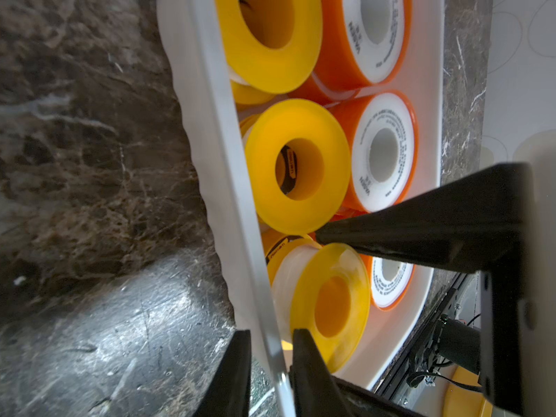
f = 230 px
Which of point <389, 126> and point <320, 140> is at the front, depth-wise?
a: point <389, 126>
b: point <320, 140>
b

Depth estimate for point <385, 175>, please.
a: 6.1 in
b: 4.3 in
a

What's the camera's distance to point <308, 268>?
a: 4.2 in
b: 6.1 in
a

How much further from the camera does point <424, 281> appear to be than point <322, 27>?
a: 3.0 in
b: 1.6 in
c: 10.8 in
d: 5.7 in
a

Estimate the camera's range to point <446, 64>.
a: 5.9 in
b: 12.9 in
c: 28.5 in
b

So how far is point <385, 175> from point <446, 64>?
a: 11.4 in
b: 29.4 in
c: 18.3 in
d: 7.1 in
a

